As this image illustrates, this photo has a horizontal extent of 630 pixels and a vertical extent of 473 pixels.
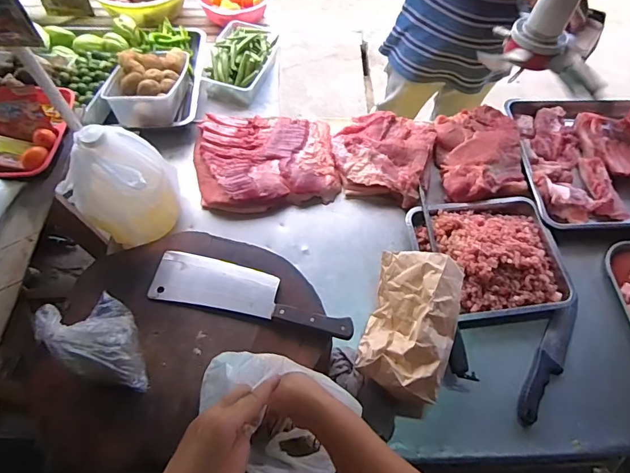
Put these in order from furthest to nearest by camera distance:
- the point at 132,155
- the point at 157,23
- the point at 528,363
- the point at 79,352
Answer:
the point at 157,23 → the point at 528,363 → the point at 132,155 → the point at 79,352

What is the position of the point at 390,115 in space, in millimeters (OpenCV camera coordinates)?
(184, -295, 975)

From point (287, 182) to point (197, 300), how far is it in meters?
0.33

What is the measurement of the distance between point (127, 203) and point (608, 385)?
927mm

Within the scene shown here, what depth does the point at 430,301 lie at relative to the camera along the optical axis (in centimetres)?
71.5

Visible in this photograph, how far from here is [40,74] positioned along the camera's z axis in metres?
0.66

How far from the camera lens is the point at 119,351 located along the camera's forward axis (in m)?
0.64

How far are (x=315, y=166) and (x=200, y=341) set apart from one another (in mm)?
453

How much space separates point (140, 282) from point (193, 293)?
0.311ft

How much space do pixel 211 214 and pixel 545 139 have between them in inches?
32.26

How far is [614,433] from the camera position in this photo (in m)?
0.72

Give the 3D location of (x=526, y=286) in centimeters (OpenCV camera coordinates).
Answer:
(42.1, 9.7, 80.6)

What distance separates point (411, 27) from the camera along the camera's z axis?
1.10 metres

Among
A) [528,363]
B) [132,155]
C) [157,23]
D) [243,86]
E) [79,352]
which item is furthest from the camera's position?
[157,23]

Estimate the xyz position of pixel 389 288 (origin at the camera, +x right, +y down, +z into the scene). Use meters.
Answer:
(0.137, 0.093, 0.754)

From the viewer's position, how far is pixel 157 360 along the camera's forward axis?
0.68 metres

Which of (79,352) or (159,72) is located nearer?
(79,352)

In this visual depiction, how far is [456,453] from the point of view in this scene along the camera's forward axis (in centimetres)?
71.1

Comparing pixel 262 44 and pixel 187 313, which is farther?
pixel 262 44

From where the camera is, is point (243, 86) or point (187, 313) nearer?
point (187, 313)

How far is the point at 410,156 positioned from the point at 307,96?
1.36 metres

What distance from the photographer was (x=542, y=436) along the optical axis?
2.356 feet

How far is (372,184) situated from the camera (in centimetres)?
91.1
